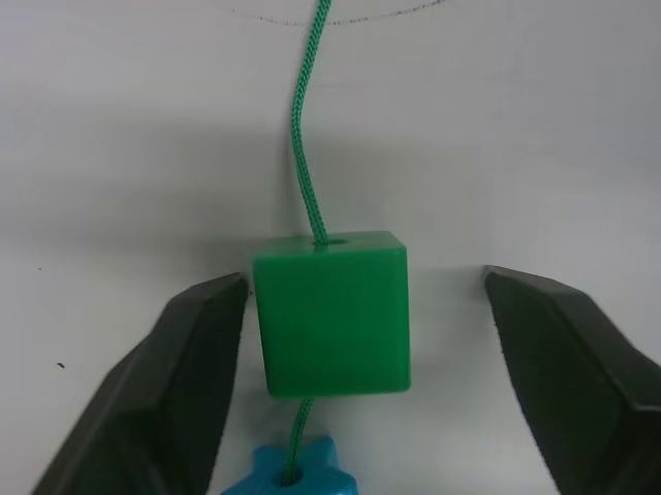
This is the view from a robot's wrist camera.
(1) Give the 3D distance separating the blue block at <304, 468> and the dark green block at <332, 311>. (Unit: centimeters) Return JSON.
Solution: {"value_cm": 4.4}
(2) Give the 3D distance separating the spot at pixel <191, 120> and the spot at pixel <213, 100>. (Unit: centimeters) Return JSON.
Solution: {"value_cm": 0.7}
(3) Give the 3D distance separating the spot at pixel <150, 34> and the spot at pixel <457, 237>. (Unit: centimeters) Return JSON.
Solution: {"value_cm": 8.5}
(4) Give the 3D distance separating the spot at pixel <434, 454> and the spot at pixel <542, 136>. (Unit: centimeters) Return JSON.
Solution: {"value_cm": 8.5}
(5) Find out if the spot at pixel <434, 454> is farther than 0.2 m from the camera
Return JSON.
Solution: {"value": false}
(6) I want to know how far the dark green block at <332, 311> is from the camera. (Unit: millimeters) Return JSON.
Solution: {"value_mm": 80}
